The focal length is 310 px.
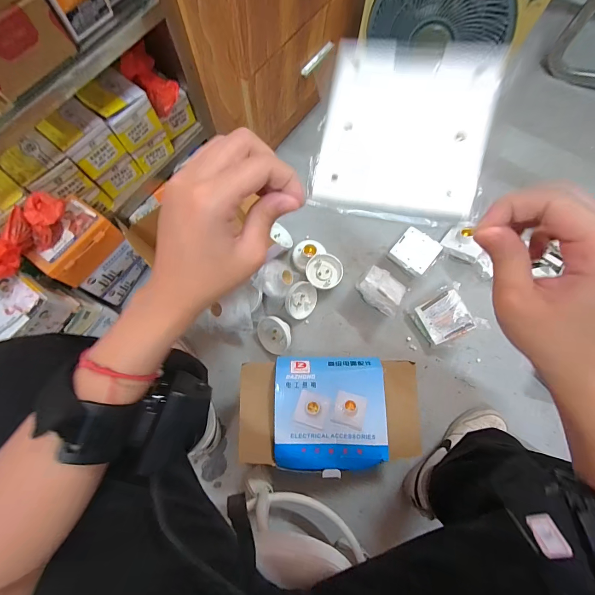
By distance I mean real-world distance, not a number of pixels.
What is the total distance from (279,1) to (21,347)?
22.75 inches

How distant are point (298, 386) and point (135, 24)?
601 millimetres

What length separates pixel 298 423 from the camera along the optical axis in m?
0.50

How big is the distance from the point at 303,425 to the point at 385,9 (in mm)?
794

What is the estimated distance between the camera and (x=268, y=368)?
53.7cm

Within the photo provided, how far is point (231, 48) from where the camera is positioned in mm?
484

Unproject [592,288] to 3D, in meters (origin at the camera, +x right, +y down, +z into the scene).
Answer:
(0.138, -0.004, 0.142)

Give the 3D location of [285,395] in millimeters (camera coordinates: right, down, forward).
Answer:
(-20, 162, 509)

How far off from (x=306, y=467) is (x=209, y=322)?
338 mm

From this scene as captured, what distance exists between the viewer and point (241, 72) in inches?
20.15

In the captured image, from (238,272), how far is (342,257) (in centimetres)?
55.5

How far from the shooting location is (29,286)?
0.46m

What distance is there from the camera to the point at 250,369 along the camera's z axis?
53.0 cm

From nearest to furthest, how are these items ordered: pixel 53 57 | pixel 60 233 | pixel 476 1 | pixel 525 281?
pixel 525 281, pixel 53 57, pixel 60 233, pixel 476 1

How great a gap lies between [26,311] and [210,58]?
0.51m

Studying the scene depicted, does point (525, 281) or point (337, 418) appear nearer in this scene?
point (525, 281)

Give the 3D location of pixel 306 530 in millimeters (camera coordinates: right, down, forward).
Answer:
(16, 427, 559)

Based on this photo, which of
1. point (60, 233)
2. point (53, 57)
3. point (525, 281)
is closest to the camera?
point (525, 281)

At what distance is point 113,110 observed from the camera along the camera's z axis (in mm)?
503

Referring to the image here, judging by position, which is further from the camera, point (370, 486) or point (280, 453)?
point (370, 486)

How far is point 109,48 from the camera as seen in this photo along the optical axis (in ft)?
1.48

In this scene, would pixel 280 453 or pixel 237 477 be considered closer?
pixel 280 453

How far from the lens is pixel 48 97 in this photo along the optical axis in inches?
16.75
